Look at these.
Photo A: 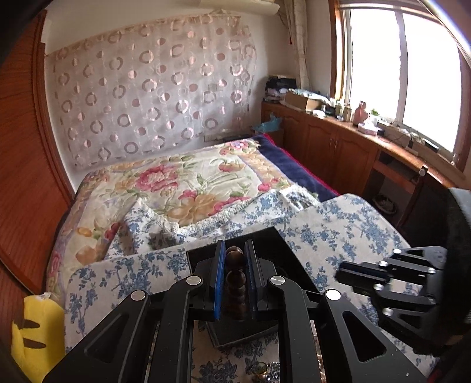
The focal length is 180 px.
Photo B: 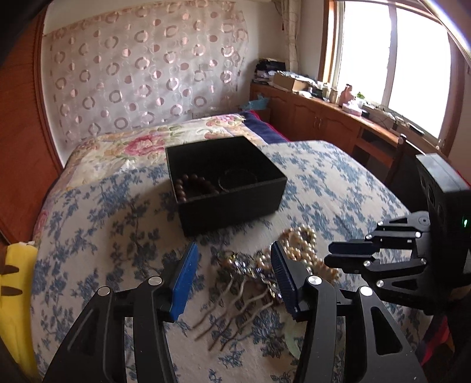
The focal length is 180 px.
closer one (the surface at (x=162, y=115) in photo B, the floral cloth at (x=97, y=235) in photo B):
the floral cloth at (x=97, y=235) in photo B
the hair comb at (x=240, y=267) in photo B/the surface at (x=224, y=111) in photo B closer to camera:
the hair comb at (x=240, y=267) in photo B
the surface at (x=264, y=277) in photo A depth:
83 millimetres
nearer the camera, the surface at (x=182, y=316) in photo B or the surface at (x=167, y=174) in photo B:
the surface at (x=182, y=316) in photo B
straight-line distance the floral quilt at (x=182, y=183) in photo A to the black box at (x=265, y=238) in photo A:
814 millimetres
